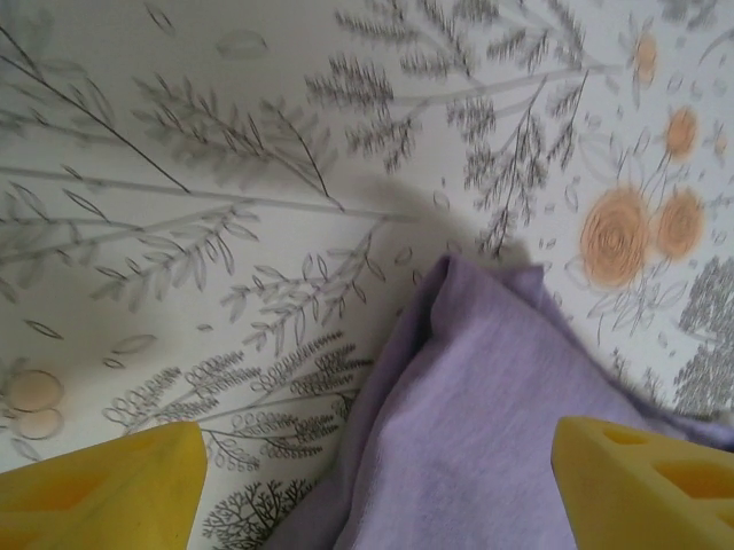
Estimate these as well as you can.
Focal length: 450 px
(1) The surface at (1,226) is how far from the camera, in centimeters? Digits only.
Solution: 9.2
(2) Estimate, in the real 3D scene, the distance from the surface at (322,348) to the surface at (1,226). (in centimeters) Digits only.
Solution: 7.9
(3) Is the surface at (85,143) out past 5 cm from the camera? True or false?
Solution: True
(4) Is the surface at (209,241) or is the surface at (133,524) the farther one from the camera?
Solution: surface at (209,241)
